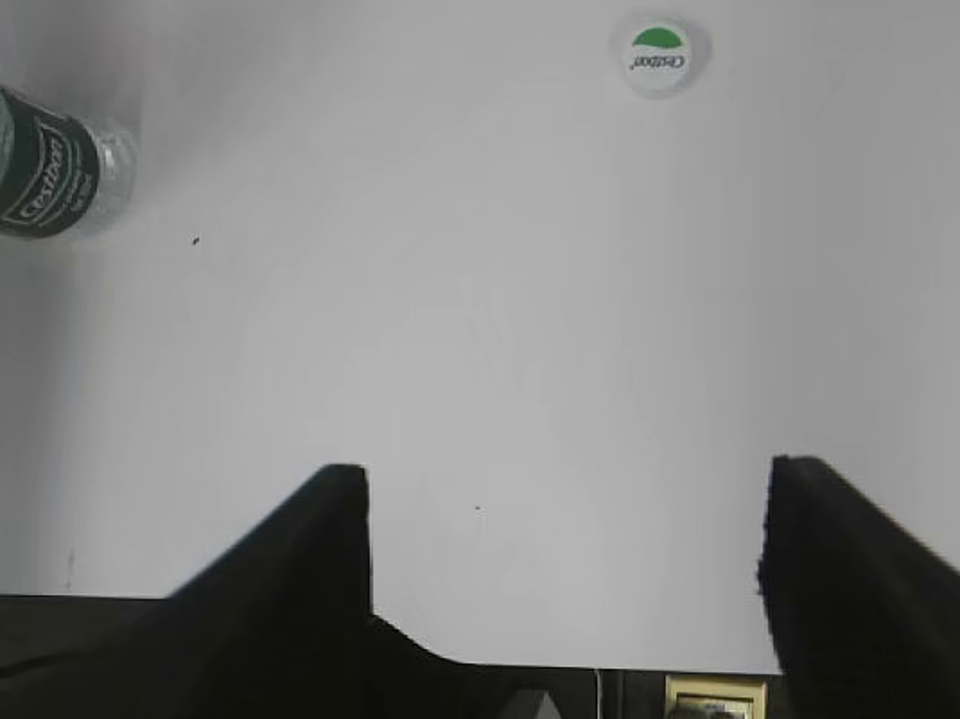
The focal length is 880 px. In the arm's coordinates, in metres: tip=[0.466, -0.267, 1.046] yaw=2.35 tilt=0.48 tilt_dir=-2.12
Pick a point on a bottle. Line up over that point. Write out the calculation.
Bottle: pixel (65, 169)
Spot straight below the gripper: (631, 421)
Error right in the picture ~ -0.242 m
Error up in the picture ~ 0.110 m
Picture right, in the arm's axes = (cos(yaw), sin(yaw)) = (cos(2.35), sin(2.35)) = (-0.703, 0.711)
Picture up, in the arm's axes = (-sin(yaw), cos(yaw)) = (-0.711, -0.703)
Move = error right * picture right + error up * picture up = -0.242 * (-0.703, 0.711) + 0.110 * (-0.711, -0.703) = (0.092, -0.249) m
Goal = tip + move = (0.466, -0.267) + (0.092, -0.249) = (0.558, -0.516) m
Length of the move = sqrt(0.092**2 + (-0.249)**2) = 0.265 m
Already lined up (within 0.02 m)? 0.265 >= 0.02, so no
